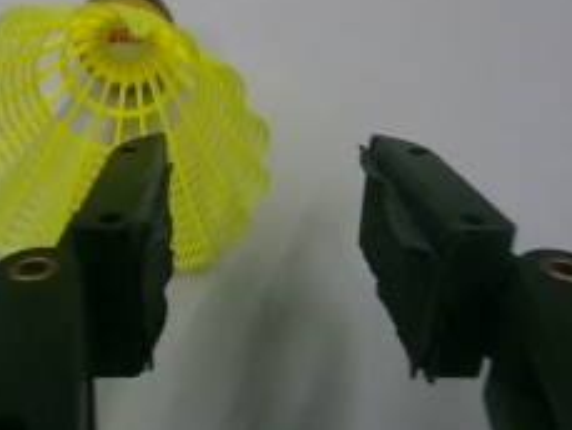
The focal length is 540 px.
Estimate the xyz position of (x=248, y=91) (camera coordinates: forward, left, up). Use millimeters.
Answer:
(155, 11, 36)

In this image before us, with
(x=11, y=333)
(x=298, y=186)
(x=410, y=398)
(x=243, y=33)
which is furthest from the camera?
(x=243, y=33)

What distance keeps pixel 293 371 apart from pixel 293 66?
90 mm

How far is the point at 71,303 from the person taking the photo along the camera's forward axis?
65mm

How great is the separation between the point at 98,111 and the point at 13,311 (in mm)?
90

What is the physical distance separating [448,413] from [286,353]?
3.4 centimetres

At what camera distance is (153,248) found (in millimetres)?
79

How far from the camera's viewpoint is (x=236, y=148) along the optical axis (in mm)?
137

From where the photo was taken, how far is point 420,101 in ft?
0.51

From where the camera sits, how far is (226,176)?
0.430ft

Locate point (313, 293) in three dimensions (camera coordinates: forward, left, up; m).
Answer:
(0.123, -0.006, -0.018)

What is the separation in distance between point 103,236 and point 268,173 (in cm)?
7.2

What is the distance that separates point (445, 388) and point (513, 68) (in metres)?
0.10

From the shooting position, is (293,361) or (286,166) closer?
(293,361)

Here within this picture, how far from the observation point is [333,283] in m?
0.12

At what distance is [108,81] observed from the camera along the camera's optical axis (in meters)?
0.14

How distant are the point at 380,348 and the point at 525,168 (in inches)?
2.50

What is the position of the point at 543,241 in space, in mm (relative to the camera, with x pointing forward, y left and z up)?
(133, -60, -6)

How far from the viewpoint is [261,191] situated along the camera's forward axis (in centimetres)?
13.7

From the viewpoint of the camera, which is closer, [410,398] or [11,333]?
[11,333]

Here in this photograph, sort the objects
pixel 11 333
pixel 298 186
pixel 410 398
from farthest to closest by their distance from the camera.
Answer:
pixel 298 186 → pixel 410 398 → pixel 11 333

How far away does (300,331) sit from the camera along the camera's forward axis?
118mm
